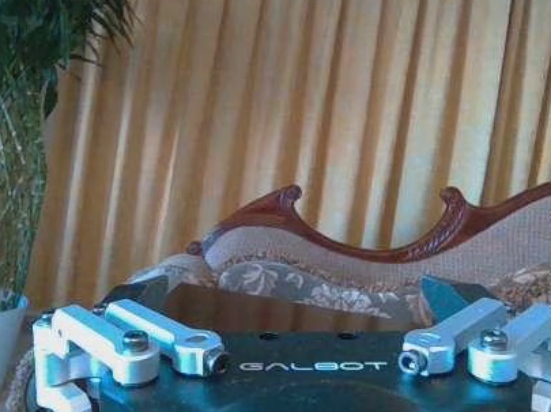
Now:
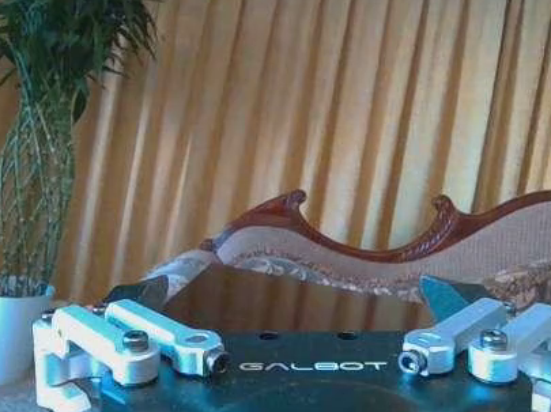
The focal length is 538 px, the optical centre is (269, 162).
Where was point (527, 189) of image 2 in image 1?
[539, 179]
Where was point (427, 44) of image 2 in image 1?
[429, 23]
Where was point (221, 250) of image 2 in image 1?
[209, 254]
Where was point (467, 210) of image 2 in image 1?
[476, 202]
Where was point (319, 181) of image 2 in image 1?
[315, 175]
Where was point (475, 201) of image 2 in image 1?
[484, 194]
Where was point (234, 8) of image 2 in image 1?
out of view
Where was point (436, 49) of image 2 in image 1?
[438, 29]
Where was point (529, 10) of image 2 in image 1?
out of view
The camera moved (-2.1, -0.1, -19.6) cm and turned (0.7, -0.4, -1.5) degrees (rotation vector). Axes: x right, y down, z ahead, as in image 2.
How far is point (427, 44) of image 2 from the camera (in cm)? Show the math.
Match in image 1: (429, 23)
Lens distortion: small
Without the rotation = (429, 23) rotated by (-0.7, 0.4, 1.5) degrees = (436, 34)
Disparity in y = 34 - 44 = -10 px
Pixels from centre = 34 - 162 = -128 px
Depth = (focal length * move down - pixels from centre * move ahead) / disparity = (538 * (-0.1) - (-128) * (-19.6)) / (-10) = (-53.8 - 2508.8) / (-10) = -2562.6 / (-10) = 256.3 cm
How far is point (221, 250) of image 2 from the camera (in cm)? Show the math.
Match in image 1: (209, 254)
Lens distortion: small
Without the rotation = (209, 254) rotated by (-0.7, 0.4, 1.5) degrees = (210, 259)
Disparity in x = 210 - 221 = -11 px
Pixels from centre = 210 - 269 = -59 px
Depth = (focal length * move right - pixels from centre * move ahead) / disparity = (538 * (-2.1) - (-59) * (-19.6)) / (-11) = (-1129.8 - 1156.4) / (-11) = -2286.2 / (-11) = 207.8 cm
